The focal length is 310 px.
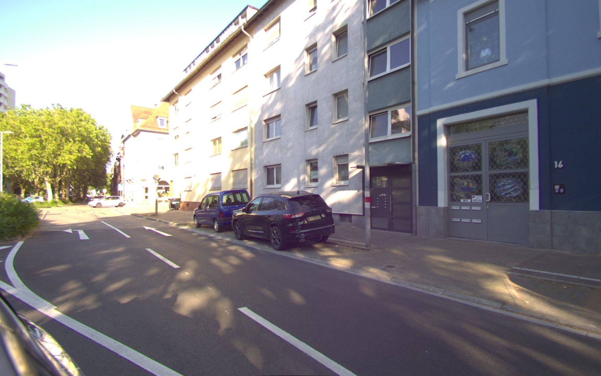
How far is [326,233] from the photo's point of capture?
889cm

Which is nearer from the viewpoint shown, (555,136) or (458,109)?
(555,136)

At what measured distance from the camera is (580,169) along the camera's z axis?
24.4 feet

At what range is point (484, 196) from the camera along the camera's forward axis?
9250mm

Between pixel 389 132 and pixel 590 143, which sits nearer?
pixel 590 143

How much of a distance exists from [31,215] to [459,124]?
51.2 ft

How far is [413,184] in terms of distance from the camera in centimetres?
1119

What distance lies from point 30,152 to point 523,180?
53.2 m

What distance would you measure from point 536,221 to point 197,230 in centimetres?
1283

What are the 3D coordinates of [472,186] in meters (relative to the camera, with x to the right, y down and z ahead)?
(5.42, -0.02, 9.60)

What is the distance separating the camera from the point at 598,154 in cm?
719

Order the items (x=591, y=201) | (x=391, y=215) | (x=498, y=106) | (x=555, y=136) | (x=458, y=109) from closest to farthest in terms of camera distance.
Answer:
1. (x=591, y=201)
2. (x=555, y=136)
3. (x=498, y=106)
4. (x=458, y=109)
5. (x=391, y=215)

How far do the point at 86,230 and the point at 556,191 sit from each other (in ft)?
56.4

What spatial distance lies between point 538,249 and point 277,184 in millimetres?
12913

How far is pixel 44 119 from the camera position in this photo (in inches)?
1657

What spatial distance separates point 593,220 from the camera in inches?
283

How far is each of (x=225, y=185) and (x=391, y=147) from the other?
48.6ft

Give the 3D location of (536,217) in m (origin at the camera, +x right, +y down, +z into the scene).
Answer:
(6.15, 0.76, 8.00)

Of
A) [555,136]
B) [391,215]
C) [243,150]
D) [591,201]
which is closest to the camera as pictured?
[591,201]

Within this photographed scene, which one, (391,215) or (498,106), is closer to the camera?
(498,106)

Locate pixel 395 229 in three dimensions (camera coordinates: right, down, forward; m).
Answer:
(3.74, 1.55, 11.73)

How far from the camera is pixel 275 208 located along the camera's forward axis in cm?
928

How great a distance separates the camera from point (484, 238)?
9.28 m
